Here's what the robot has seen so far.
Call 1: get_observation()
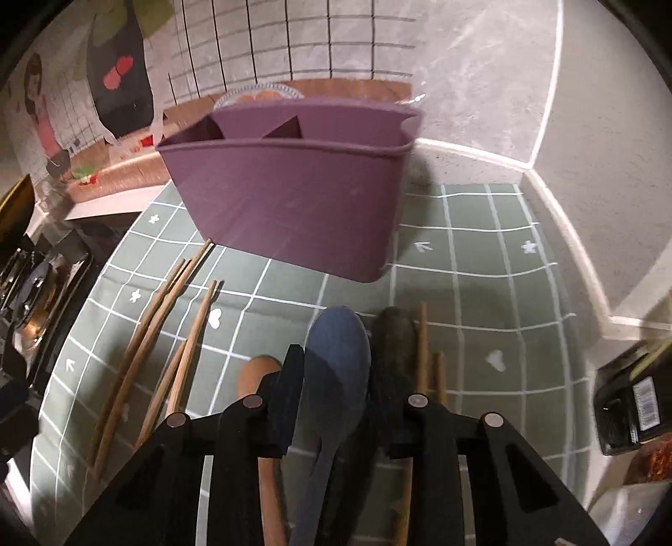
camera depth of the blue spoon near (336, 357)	103 mm
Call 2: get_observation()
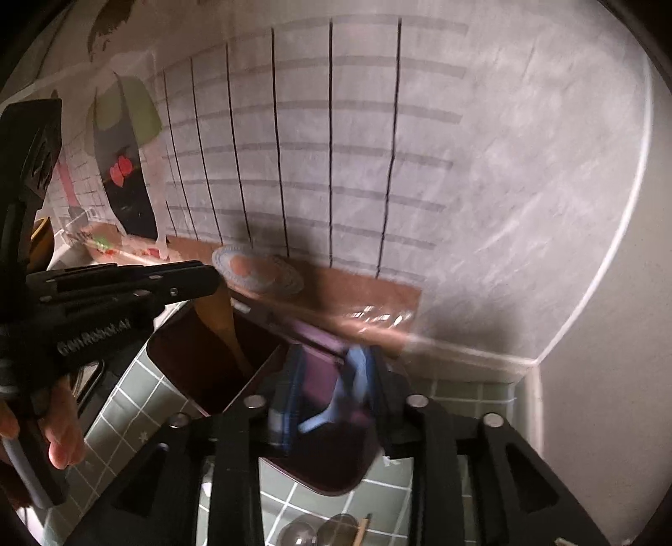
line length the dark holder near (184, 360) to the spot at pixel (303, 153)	187 mm
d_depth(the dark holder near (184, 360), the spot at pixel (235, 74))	53 mm
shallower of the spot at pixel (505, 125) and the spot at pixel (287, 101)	the spot at pixel (505, 125)
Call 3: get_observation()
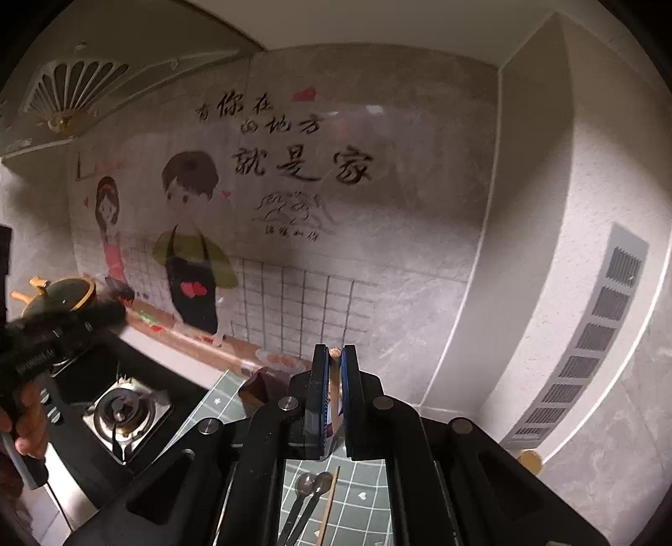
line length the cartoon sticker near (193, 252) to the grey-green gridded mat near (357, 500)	572 mm
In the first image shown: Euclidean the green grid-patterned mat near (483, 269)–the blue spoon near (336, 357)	152 mm
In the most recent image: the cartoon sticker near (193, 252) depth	477 mm
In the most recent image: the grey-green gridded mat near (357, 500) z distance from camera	333 mm
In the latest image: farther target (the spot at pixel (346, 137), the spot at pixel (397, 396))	the spot at pixel (397, 396)
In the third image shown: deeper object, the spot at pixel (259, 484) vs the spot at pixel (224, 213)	the spot at pixel (224, 213)
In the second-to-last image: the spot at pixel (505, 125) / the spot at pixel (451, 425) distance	154 mm
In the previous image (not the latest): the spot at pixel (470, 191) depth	139 mm
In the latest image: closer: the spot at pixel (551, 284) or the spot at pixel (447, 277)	the spot at pixel (551, 284)
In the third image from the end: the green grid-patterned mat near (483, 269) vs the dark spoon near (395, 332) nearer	the dark spoon
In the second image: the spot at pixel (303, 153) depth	161 mm
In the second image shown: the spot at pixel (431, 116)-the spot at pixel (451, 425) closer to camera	the spot at pixel (451, 425)
